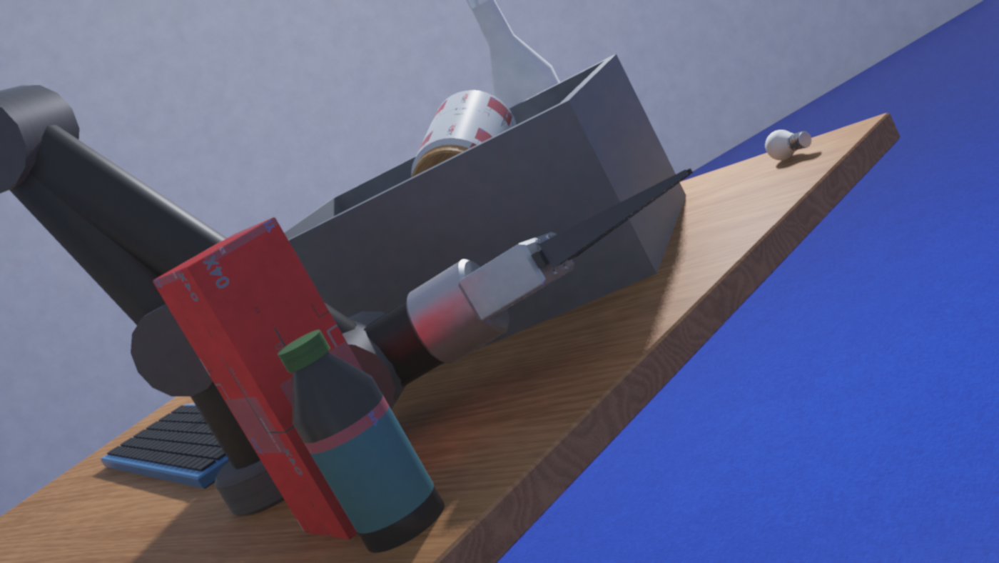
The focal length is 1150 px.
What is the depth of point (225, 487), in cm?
93.5
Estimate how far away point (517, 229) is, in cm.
102.3
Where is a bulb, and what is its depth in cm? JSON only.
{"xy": [786, 143], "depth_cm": 114.0}
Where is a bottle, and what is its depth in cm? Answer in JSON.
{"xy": [359, 446], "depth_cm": 70.1}
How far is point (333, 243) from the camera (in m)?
1.074
